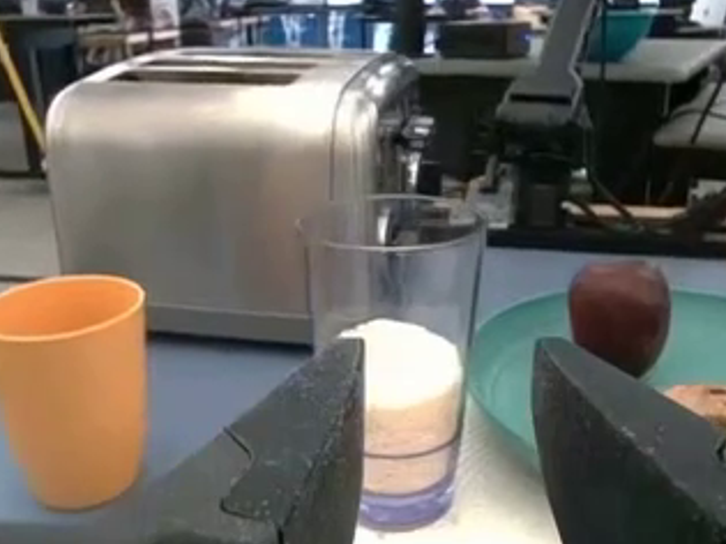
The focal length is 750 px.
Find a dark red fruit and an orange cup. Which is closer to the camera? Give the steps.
Dark red fruit: at (621, 291), depth ≈ 46.1 cm
Orange cup: at (63, 422), depth ≈ 36.2 cm
Compare the depths: 36.2 < 46.1
Closer to the camera: orange cup
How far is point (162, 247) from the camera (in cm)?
54.0
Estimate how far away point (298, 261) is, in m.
0.525
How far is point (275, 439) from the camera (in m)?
0.073
